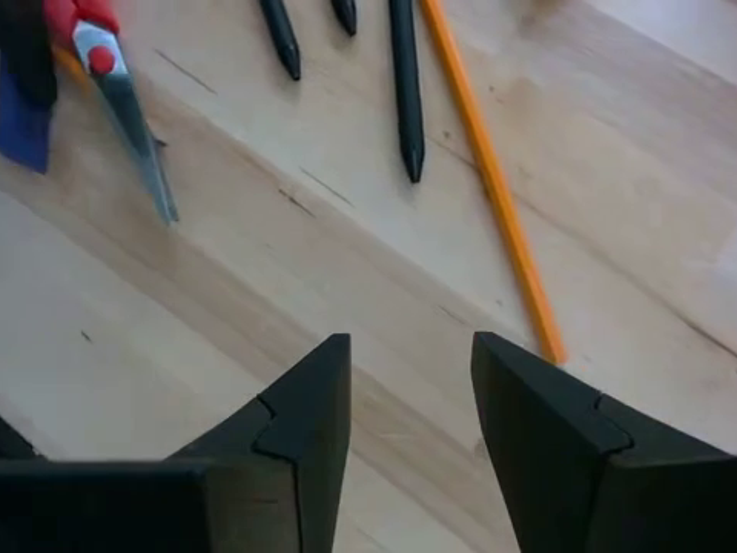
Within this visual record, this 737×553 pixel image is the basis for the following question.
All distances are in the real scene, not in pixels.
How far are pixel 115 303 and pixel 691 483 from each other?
19.9 cm

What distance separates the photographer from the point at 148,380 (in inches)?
7.52

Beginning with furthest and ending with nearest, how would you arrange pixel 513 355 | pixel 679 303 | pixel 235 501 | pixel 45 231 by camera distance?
pixel 45 231
pixel 679 303
pixel 513 355
pixel 235 501

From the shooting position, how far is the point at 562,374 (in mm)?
84

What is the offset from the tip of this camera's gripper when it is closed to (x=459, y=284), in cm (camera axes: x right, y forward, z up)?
(2.3, 8.1, 1.5)

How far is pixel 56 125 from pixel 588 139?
22.2cm

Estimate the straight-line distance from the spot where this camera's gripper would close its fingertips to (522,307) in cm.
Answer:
9.1

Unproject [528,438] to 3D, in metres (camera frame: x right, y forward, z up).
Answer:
(0.026, 0.079, -0.026)

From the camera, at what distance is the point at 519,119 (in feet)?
0.66

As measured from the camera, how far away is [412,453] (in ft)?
0.59

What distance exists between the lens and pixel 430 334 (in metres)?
0.19

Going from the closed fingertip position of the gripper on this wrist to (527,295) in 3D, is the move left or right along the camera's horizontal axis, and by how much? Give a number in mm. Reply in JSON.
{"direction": "right", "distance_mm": 48}

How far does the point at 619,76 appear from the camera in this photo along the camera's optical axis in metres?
0.20

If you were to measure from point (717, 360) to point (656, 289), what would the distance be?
32mm

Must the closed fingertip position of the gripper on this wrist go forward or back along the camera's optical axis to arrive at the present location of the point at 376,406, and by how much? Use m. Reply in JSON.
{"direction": "forward", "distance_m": 0.075}

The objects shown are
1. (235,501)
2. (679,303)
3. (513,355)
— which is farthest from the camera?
(679,303)

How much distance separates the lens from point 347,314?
19.1cm

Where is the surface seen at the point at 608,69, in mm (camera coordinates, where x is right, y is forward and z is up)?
(98, 202, 84)

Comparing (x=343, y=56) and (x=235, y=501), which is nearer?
(x=235, y=501)

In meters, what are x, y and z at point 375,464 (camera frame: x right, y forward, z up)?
(0.003, 0.180, -0.068)

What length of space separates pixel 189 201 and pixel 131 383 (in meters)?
0.07

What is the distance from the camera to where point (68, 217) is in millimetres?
205

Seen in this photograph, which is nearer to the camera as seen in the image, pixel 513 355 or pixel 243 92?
pixel 513 355

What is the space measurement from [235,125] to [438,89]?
8.5 centimetres

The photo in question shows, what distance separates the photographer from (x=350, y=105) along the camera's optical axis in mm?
207

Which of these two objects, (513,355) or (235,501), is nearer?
(235,501)

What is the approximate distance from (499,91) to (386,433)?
0.14 m
